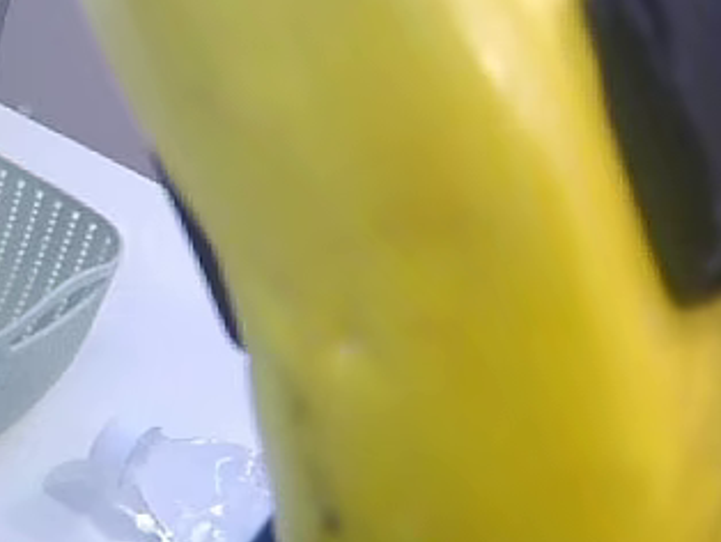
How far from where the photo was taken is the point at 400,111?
0.216 ft

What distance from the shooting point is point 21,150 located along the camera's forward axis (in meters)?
0.779

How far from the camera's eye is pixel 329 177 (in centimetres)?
6.9

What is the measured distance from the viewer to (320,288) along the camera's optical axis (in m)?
0.072

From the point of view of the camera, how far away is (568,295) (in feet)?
0.226

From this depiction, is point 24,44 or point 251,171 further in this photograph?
point 24,44

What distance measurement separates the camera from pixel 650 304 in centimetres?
7.2

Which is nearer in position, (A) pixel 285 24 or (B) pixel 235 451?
(A) pixel 285 24

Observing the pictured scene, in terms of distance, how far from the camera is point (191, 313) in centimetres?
70.3

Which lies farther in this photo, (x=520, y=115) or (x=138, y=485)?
(x=138, y=485)

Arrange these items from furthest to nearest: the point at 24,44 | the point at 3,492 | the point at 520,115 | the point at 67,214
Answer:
1. the point at 24,44
2. the point at 67,214
3. the point at 3,492
4. the point at 520,115

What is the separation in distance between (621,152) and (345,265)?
0.75 inches

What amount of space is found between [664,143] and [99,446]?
504mm

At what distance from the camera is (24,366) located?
0.519 metres

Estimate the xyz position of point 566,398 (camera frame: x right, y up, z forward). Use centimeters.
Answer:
(1.3, -0.8, 7.1)

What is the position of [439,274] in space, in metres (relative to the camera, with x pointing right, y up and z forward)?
(0.005, 0.000, 0.069)

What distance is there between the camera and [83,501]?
1.793ft

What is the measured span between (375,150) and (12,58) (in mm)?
1976

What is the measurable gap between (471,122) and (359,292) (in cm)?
1.3

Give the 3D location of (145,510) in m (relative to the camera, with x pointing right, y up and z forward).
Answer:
(-0.099, -0.111, 0.540)

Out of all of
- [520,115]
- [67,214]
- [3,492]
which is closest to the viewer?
[520,115]

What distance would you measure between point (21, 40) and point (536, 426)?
1.956m
